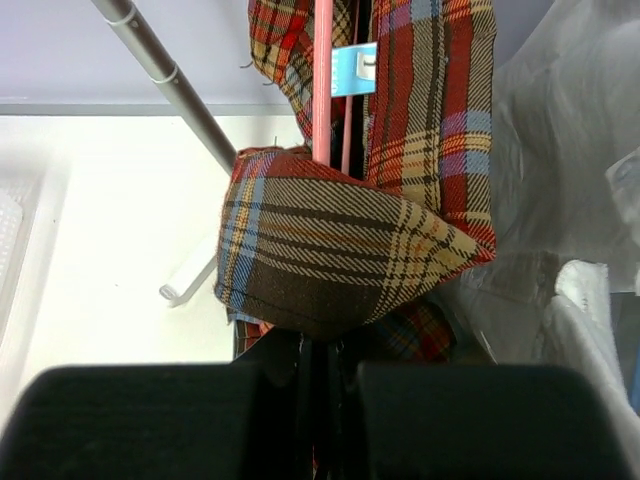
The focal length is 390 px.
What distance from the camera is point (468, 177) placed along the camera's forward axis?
0.11 metres

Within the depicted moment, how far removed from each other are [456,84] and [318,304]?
0.262ft

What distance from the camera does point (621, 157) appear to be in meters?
0.16

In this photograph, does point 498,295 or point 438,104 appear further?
point 498,295

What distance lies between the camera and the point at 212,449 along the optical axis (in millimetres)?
35

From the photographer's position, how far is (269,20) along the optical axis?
0.19 metres

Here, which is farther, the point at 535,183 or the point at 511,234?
the point at 511,234

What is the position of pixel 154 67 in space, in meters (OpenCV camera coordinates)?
(-0.126, -0.131, 0.288)

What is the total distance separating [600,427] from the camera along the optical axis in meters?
0.03

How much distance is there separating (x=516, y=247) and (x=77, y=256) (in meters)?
0.58

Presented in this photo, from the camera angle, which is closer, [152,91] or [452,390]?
[452,390]

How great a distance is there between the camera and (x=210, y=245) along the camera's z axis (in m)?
0.51

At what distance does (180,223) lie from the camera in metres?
0.56

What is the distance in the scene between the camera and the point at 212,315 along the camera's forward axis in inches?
19.93

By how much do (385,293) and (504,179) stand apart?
0.23 metres

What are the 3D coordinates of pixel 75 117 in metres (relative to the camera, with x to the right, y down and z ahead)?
(-0.419, -0.214, 0.653)
